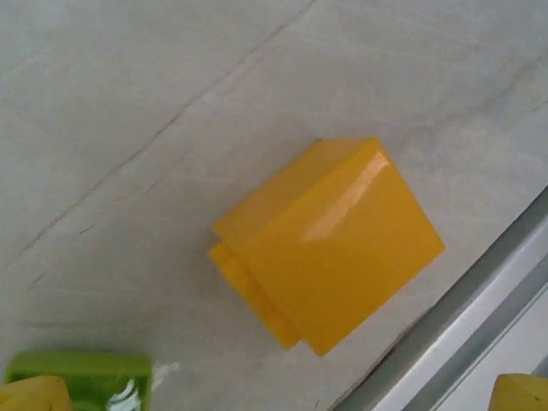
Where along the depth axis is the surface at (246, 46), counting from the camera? Maybe 121 mm.
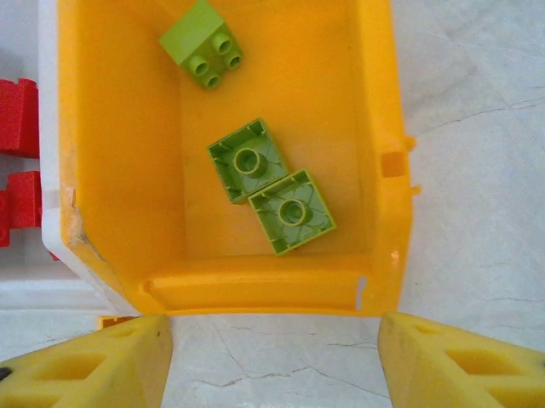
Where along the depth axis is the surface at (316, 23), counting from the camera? Maybe 180 mm.
